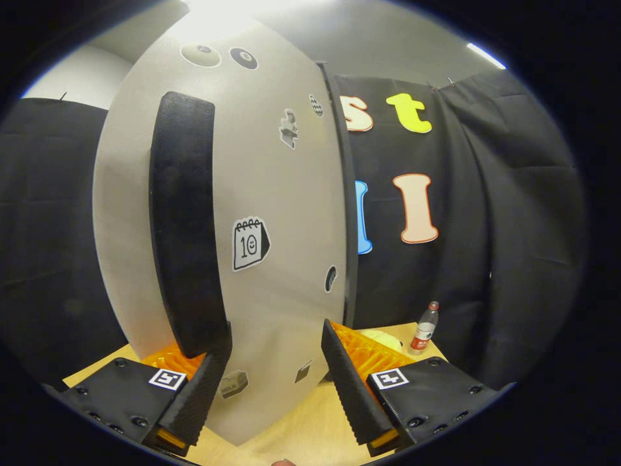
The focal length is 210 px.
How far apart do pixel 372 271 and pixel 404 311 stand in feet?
0.85

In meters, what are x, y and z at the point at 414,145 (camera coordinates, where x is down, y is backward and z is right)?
(-0.405, -0.718, 0.432)

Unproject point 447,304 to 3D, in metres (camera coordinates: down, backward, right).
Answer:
(0.336, -0.724, 0.607)

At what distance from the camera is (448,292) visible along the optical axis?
2.372ft

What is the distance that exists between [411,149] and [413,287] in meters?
0.62

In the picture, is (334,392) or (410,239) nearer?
(334,392)

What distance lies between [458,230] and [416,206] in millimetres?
220

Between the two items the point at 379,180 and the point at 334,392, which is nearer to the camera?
the point at 334,392

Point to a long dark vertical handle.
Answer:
(185,220)

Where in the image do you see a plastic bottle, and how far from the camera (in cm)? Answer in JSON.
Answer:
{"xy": [424, 329], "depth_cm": 51.0}

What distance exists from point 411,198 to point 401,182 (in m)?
0.08

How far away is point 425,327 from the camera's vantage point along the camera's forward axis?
510mm

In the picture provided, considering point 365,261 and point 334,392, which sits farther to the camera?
point 365,261

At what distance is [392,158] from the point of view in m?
0.73

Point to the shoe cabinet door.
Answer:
[275, 213]

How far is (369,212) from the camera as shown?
2.463 feet

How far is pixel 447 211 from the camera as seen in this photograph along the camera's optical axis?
710 mm

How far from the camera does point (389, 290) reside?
0.77m

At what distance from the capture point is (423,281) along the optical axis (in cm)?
74.5

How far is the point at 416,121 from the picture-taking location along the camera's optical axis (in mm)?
711
